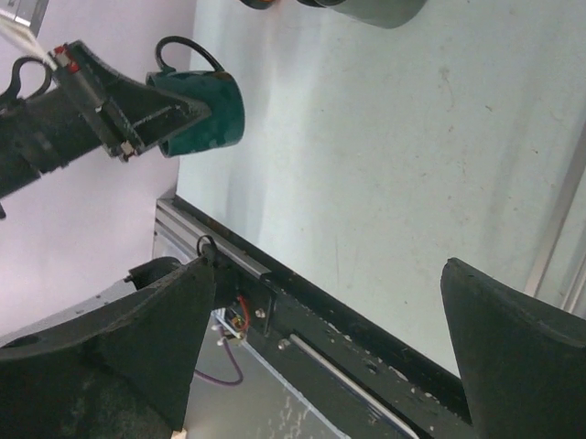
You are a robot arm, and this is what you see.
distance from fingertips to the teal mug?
32.9 centimeters
